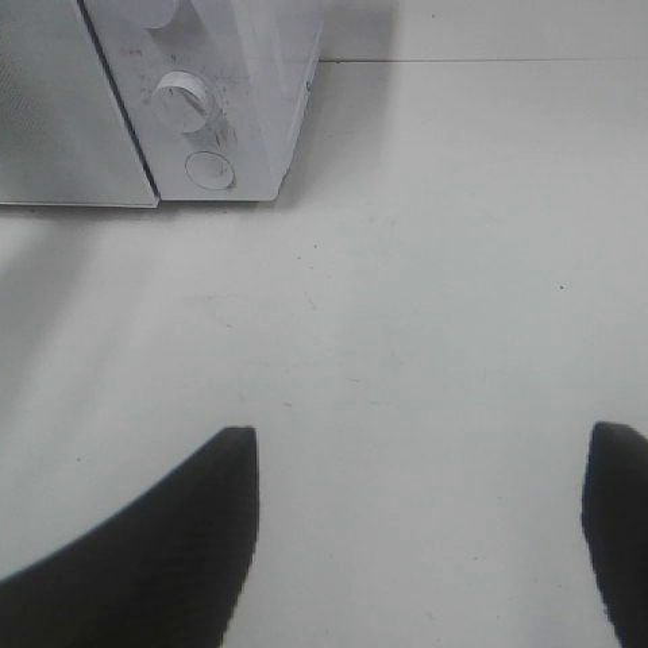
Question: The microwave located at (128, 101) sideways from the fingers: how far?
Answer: 19.5 centimeters left

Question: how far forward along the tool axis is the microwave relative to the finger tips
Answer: around 39.2 centimeters

